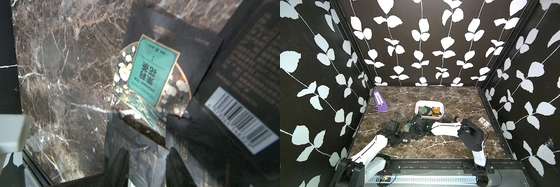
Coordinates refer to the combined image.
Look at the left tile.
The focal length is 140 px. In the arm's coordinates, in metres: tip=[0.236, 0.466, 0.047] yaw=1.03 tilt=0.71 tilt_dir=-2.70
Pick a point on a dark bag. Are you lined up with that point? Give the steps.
Dark bag: pixel (138, 160)
Going straight down, the gripper lands at: (164, 135)
Error right in the image: about -0.028 m
Error up in the image: about -0.032 m
Image right, in the arm's axes = (cos(yaw), sin(yaw)) = (cos(1.03), sin(1.03)) = (0.515, 0.857)
Image up, in the arm's axes = (-sin(yaw), cos(yaw)) = (-0.857, 0.515)
Move = error right * image right + error up * image up = -0.028 * (0.515, 0.857) + (-0.032) * (-0.857, 0.515) = (0.013, -0.040) m
Goal = tip + move = (0.236, 0.466) + (0.013, -0.040) = (0.249, 0.426) m
Length of the move = sqrt(0.013^2 + (-0.040)^2) = 0.042 m
Lined up (within 0.02 m)? 0.042 >= 0.02, so no
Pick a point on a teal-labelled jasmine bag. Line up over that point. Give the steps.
Teal-labelled jasmine bag: pixel (152, 72)
Going straight down, the gripper lands at: (164, 135)
Error right in the image: about -0.009 m
Error up in the image: about 0.050 m
Image right, in the arm's axes = (cos(yaw), sin(yaw)) = (cos(1.03), sin(1.03)) = (0.515, 0.857)
Image up, in the arm's axes = (-sin(yaw), cos(yaw)) = (-0.857, 0.515)
Move = error right * image right + error up * image up = -0.009 * (0.515, 0.857) + 0.050 * (-0.857, 0.515) = (-0.047, 0.018) m
Goal = tip + move = (0.236, 0.466) + (-0.047, 0.018) = (0.189, 0.484) m
Length of the move = sqrt((-0.047)^2 + 0.018^2) = 0.050 m
Lined up to begin with (within 0.02 m)? 0.050 >= 0.02, so no
